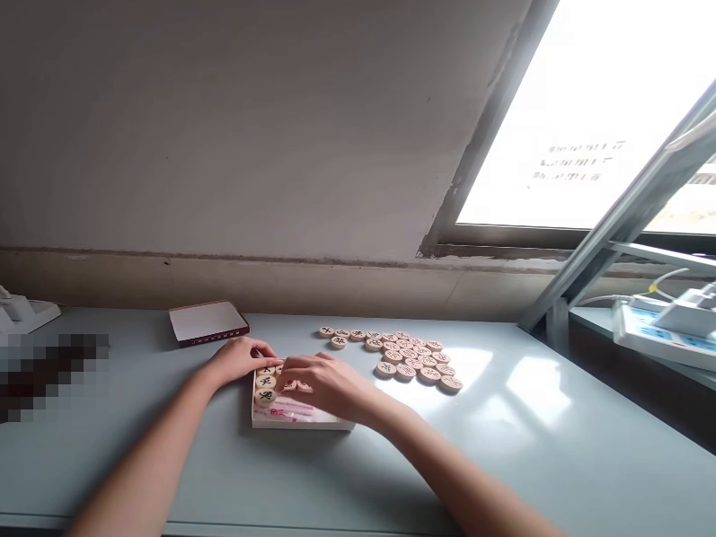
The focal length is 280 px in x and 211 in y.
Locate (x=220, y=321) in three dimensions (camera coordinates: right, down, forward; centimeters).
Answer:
(-23.2, 12.1, 43.7)

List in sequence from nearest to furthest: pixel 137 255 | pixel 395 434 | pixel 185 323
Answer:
pixel 395 434
pixel 185 323
pixel 137 255

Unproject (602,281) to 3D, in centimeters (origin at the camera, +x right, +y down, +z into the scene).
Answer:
(46.5, 4.0, 77.0)

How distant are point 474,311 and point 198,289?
23.84 inches

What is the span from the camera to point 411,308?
0.69 metres

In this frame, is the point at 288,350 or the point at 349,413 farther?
the point at 288,350

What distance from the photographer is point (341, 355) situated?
0.46 metres

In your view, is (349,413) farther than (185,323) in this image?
No

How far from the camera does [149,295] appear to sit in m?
0.53

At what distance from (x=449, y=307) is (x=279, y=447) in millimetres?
517

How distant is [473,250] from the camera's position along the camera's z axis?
2.199 ft

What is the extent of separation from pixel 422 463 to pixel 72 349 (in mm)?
479

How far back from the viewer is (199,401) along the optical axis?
255 millimetres

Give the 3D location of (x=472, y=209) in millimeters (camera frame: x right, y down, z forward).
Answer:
(1917, -1403, 6243)

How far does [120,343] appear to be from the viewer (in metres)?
0.35

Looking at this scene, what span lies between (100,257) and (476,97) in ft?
2.42

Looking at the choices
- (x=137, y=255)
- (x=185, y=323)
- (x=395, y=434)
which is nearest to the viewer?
(x=395, y=434)

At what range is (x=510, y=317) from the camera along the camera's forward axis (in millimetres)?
727

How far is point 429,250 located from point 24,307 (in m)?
0.75

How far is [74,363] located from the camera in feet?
0.99

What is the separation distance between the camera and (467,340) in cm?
73.1

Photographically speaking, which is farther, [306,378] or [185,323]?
[185,323]

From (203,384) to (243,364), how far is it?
0.201ft
